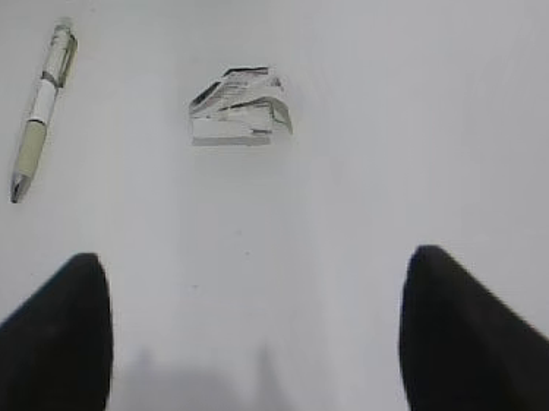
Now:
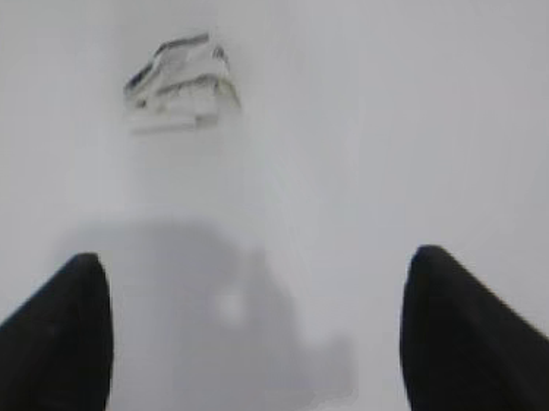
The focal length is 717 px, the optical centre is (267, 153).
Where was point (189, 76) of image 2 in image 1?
[249, 98]
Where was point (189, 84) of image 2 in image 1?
[248, 104]
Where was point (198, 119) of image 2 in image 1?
[254, 132]
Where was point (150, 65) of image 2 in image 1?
[215, 84]
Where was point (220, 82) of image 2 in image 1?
[275, 107]
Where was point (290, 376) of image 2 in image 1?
[317, 359]
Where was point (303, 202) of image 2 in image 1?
[341, 212]
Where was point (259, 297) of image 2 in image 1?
[294, 288]
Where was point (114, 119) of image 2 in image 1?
[179, 129]
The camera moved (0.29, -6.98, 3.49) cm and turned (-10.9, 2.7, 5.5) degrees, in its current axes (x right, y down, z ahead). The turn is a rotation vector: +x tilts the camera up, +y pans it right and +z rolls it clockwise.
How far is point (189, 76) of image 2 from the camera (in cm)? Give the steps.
Match in image 1: (249, 98)
Lens distortion: small
Corrected for the turn = (249, 98) rotated by (10.9, -2.7, -5.5) degrees = (202, -39)
Parallax in y = -39 - 76 = -115 px
Pixels from centre = -39 - 153 = -192 px
Depth = (focal length · move down - pixels from centre · move ahead) / parallax = (717 · (-6.98) - (-192) · 3.49) / (-115) = (-5004.66 - (-670.08)) / (-115) = -4334.58 / (-115) = 37.7 cm
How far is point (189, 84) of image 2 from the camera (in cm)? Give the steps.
Match in image 1: (248, 104)
Lens distortion: small
Corrected for the turn = (248, 104) rotated by (10.9, -2.7, -5.5) degrees = (201, -33)
Parallax in y = -33 - 84 = -117 px
Pixels from centre = -33 - 153 = -186 px
Depth = (focal length · move down - pixels from centre · move ahead) / parallax = (717 · (-6.98) - (-186) · 3.49) / (-117) = (-5004.66 - (-649.14)) / (-117) = -4355.52 / (-117) = 37.2 cm
